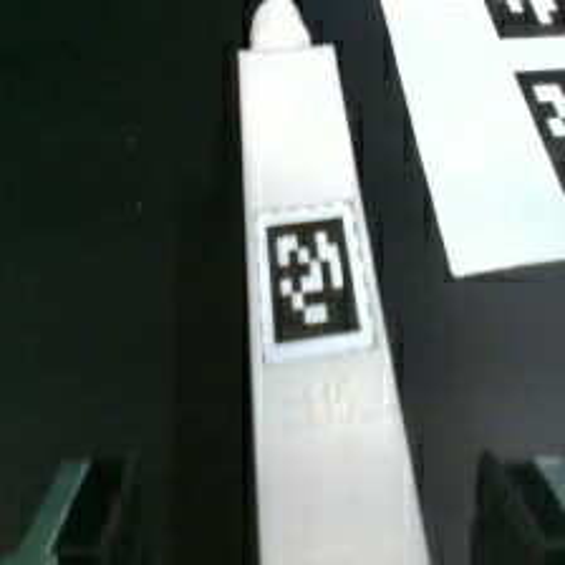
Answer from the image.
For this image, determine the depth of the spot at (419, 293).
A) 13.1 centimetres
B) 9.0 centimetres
A)
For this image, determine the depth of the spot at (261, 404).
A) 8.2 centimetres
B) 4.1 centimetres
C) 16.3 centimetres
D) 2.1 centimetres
A)
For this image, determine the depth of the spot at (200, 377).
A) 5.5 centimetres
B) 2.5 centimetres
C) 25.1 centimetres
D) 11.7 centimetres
D)
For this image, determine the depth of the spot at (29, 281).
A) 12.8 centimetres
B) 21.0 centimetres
A)
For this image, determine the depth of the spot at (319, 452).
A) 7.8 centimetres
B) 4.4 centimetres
A)
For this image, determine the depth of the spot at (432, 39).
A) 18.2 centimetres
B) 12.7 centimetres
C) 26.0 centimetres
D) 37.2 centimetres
A)
